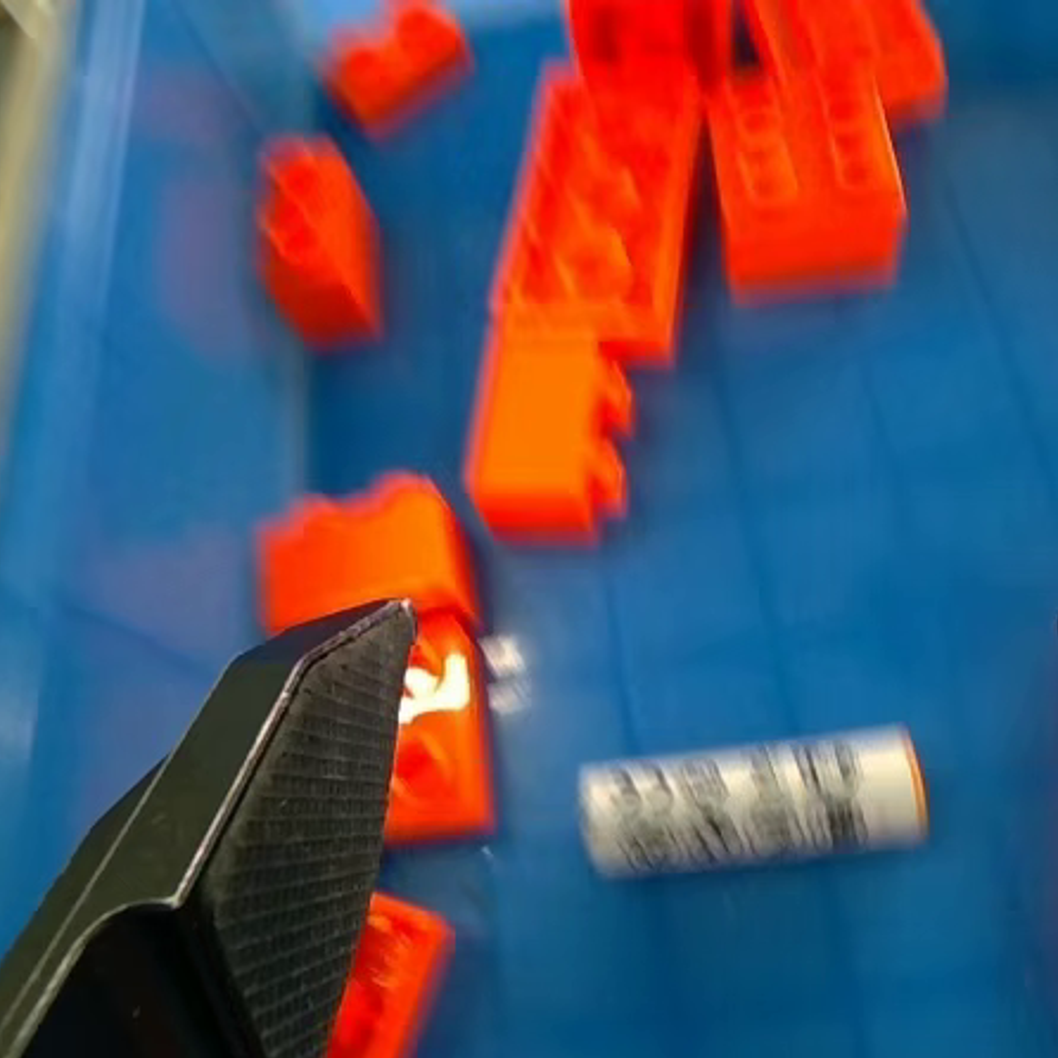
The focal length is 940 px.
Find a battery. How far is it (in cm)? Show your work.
Position in the image: (788, 800)
Endpoints: (582, 826), (920, 783)
Span in pixels = √((920 - 582)² + (826 - 783)²) = 341 px
Actual span ≈ 4.7 cm
Distance from the camera = focal length · actual span / span in pixels = 940 · 4.7 / 341 = 13.0 cm
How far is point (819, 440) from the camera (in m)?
0.163
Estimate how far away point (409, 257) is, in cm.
19.4
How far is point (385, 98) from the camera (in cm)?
21.1
